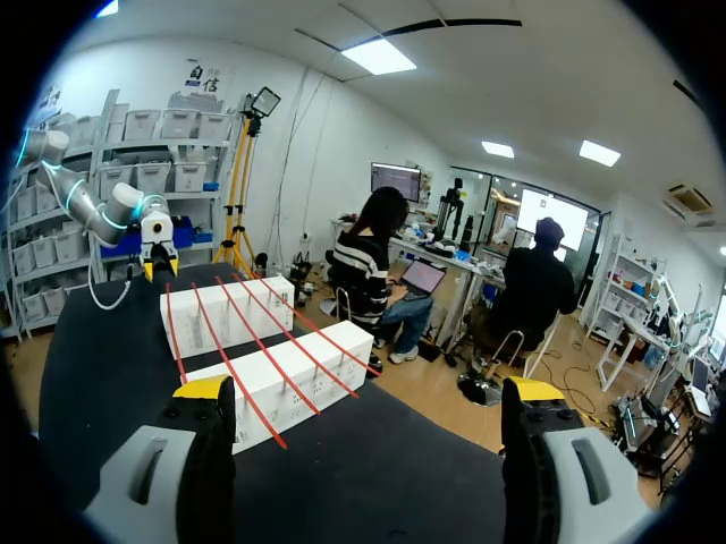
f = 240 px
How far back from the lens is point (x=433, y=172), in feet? Depth: 16.3 ft.
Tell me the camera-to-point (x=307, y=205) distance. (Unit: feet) It's 9.5 ft away.
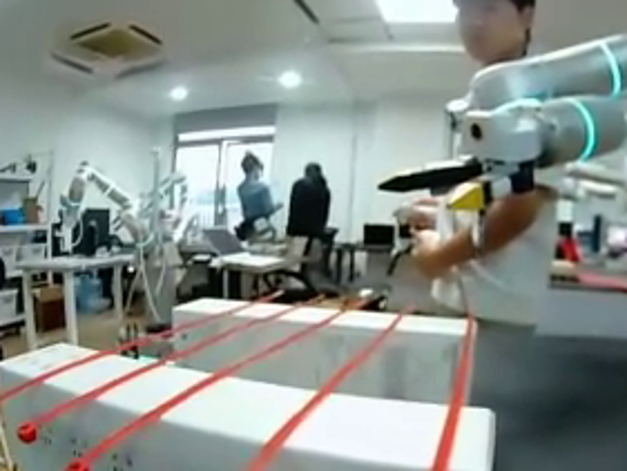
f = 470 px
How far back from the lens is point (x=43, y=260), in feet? Depth: 9.8 ft.
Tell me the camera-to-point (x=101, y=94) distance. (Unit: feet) It's 16.4 ft away.
